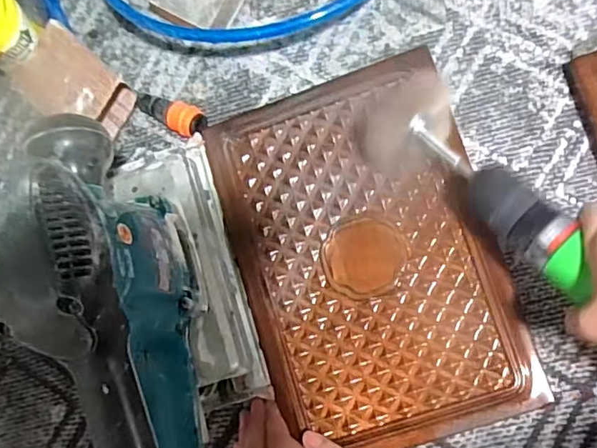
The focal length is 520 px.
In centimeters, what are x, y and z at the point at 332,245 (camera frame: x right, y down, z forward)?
(2.9, 1.9, 43.5)

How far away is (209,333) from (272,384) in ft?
0.24

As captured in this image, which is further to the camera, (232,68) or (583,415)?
(232,68)

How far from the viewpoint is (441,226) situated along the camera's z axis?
412mm

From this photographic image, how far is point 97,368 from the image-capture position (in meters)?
0.32

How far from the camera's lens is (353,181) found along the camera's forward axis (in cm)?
44.3

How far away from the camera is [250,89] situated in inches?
19.83

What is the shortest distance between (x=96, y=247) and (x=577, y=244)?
29.0 centimetres

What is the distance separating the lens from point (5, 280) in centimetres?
30.4

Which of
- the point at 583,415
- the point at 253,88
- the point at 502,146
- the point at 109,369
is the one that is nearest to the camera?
the point at 109,369

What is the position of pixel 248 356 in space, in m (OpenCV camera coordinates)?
(-0.038, 0.107, 0.417)

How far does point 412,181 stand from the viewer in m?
0.43

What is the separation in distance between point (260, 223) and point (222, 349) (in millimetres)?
113

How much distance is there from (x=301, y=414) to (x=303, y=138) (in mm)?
231

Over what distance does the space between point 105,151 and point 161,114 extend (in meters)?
0.12

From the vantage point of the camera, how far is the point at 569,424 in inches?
14.53

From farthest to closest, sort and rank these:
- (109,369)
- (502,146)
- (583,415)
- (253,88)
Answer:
1. (253,88)
2. (502,146)
3. (583,415)
4. (109,369)

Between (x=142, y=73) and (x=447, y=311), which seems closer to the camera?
(x=447, y=311)

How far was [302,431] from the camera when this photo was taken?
40.8cm

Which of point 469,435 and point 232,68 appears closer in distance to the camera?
point 469,435

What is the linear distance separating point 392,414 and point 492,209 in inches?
6.95

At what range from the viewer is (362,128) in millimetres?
448

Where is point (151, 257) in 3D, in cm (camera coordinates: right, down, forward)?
(-9.5, 2.4, 36.4)
